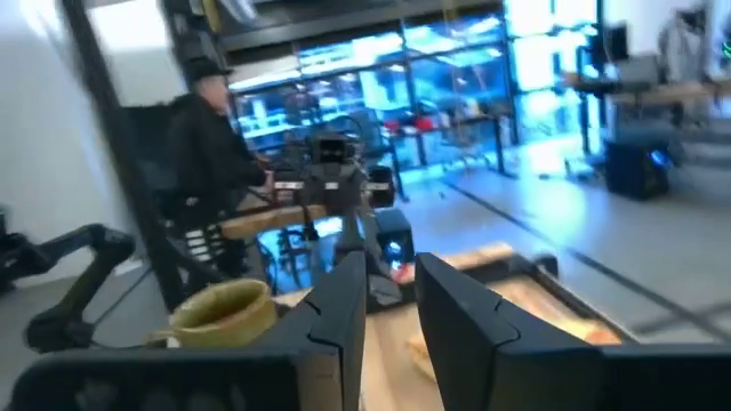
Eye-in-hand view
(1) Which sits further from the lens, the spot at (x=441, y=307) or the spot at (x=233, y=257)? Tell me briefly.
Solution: The spot at (x=233, y=257).
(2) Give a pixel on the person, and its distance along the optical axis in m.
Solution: (x=211, y=137), 1.67 m
